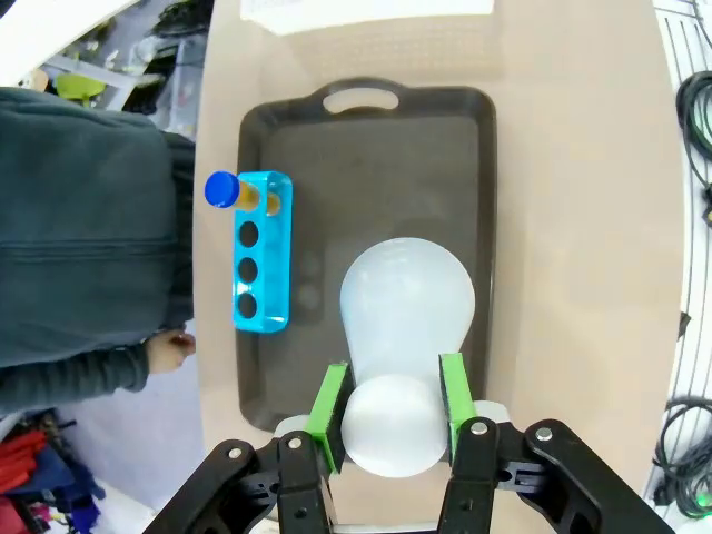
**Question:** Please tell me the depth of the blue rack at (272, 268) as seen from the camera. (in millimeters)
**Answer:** 426 millimeters

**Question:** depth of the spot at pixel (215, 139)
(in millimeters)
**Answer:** 489 millimeters

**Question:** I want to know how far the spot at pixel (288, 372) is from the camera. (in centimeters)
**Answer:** 47.5 centimeters

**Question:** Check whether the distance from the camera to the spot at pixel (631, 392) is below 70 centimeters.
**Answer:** yes

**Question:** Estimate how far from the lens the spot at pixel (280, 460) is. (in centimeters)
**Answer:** 10.0 centimeters

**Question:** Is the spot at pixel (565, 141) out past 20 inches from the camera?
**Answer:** no

